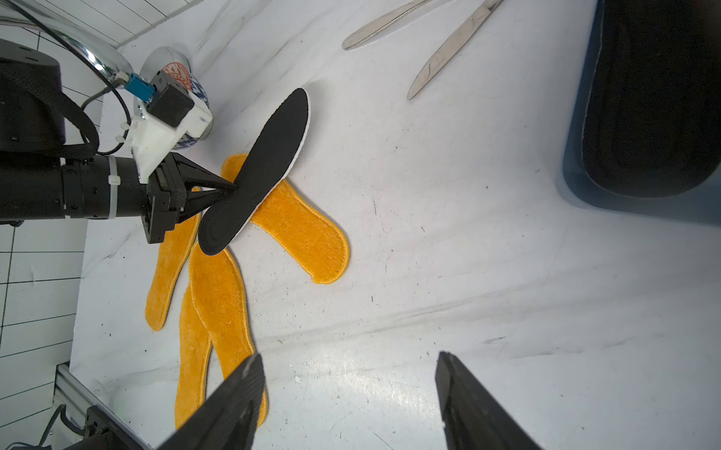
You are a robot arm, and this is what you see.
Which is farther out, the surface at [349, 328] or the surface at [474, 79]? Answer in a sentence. Between the surface at [349, 328] and the surface at [474, 79], the more distant from the lens is the surface at [349, 328].
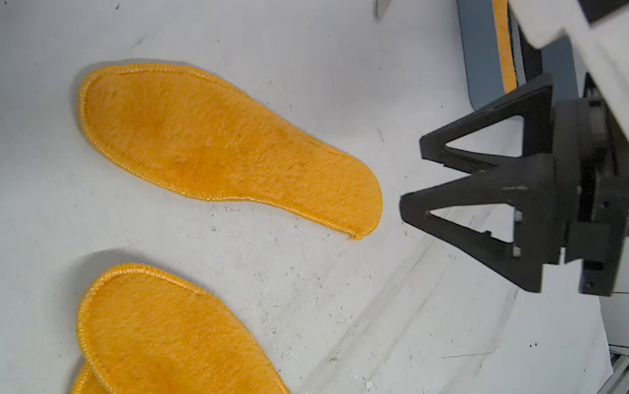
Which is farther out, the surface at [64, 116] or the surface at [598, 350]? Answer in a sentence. Between the surface at [64, 116] and the surface at [598, 350], the more distant from the lens is the surface at [598, 350].
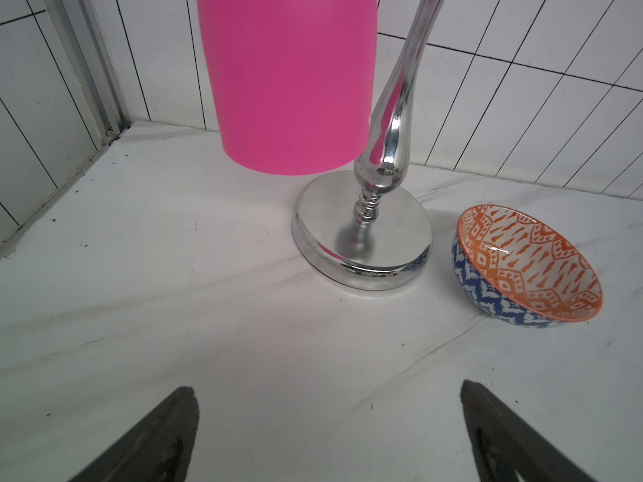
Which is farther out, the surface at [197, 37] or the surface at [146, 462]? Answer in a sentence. Between the surface at [197, 37] and the surface at [146, 462], the more distant from the lens is the surface at [197, 37].
